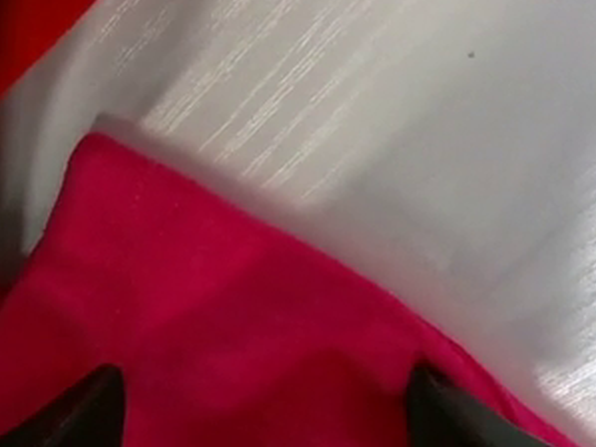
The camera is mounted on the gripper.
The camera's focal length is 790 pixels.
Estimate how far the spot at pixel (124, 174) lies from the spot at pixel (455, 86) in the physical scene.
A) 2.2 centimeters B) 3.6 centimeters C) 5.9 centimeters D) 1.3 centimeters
C) 5.9 centimeters

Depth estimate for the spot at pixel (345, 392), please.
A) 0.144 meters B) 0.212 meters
A) 0.144 meters

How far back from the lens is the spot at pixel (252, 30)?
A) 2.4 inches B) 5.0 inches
B) 5.0 inches

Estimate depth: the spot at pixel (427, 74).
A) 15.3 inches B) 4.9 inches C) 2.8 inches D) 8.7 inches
B) 4.9 inches

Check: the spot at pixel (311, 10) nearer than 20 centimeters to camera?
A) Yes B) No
A) Yes

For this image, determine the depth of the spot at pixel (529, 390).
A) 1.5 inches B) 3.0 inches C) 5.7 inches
C) 5.7 inches

